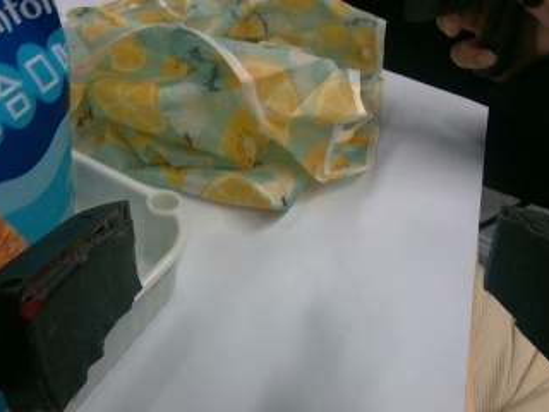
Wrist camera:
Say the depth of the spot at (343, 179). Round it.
28 centimetres.
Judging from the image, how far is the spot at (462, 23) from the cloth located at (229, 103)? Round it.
21 centimetres.
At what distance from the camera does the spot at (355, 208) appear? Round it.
26 centimetres.
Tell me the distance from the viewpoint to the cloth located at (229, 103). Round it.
20 centimetres.
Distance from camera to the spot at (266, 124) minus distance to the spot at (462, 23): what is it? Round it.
-9 centimetres.
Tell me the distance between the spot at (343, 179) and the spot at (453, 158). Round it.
12 centimetres.
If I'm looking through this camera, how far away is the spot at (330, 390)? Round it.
16 centimetres.
